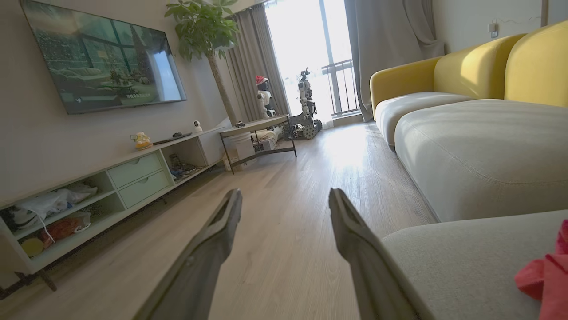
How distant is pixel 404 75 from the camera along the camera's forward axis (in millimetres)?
2392

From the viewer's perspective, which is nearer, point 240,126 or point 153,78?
point 153,78

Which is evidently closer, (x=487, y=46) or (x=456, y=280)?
(x=456, y=280)

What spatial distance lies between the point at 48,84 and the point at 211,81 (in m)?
1.862

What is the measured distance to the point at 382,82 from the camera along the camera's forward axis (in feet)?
8.317

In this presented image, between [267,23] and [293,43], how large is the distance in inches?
19.95

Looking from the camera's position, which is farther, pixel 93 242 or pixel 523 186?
pixel 93 242

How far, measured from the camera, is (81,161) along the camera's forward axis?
5.008ft

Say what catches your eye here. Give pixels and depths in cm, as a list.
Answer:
- wood floor (284, 248): 96.4 cm

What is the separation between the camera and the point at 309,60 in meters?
3.638

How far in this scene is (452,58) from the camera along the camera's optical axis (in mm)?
1830

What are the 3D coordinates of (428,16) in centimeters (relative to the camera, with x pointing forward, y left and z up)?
(285.1, -193.0, 189.7)

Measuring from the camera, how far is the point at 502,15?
60.48 inches

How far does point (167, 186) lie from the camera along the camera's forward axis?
1811 millimetres

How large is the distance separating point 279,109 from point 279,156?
1.366 meters

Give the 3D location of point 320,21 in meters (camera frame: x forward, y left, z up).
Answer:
(3.484, -0.592, 2.201)

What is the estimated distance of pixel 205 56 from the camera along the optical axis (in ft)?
9.974

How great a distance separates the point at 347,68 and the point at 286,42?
3.521ft
